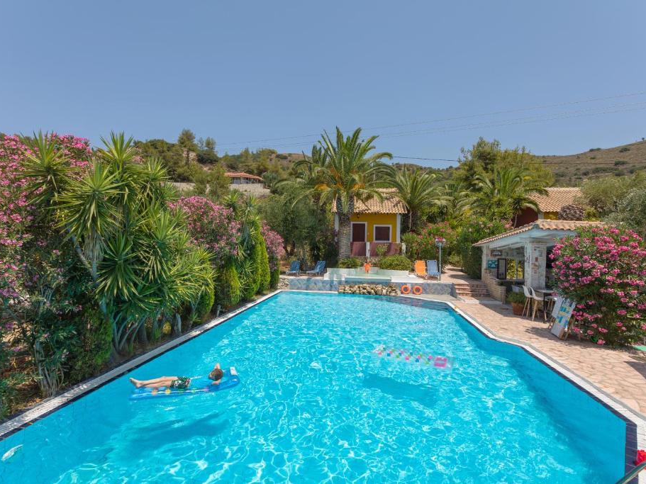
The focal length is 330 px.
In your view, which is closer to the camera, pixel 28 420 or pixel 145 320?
pixel 28 420

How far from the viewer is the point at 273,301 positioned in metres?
17.3

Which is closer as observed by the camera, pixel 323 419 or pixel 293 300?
pixel 323 419

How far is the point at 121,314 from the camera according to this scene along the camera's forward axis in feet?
24.9

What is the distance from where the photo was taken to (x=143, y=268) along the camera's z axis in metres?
7.56

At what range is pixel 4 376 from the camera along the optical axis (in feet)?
22.3

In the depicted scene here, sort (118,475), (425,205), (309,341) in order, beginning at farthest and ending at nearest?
1. (425,205)
2. (309,341)
3. (118,475)

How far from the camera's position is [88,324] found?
22.4 ft

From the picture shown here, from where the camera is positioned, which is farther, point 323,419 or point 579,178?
point 579,178

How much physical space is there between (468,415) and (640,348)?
4.69 metres

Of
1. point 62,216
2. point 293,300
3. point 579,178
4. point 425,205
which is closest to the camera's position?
point 62,216

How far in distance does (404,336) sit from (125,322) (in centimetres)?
849

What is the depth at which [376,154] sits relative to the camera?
22524mm

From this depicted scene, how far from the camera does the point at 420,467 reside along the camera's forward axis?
5.25m

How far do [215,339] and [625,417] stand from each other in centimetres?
1012

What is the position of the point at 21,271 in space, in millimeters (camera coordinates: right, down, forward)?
(-5069, 502, 5561)

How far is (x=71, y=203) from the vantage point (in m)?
6.16

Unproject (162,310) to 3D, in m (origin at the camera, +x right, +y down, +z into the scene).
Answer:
(-4.49, 1.93, 9.31)

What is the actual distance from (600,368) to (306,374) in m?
6.91

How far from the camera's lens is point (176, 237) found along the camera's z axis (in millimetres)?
8369

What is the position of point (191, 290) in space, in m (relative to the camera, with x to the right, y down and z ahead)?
(-3.50, 1.29, 8.85)

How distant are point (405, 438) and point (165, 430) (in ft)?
14.3

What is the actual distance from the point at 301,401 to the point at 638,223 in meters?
13.8
